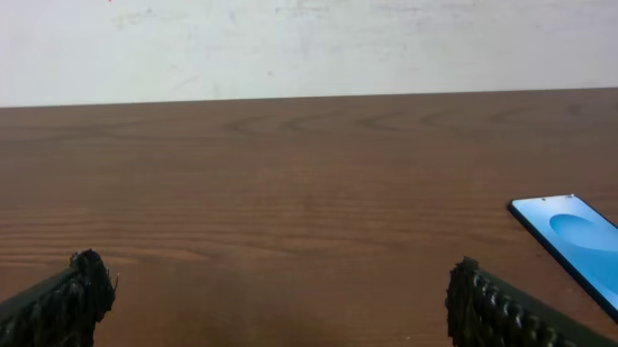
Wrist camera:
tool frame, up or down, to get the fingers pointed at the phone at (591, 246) down
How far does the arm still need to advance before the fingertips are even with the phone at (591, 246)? approximately 7 in
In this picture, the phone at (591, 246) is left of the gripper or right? right
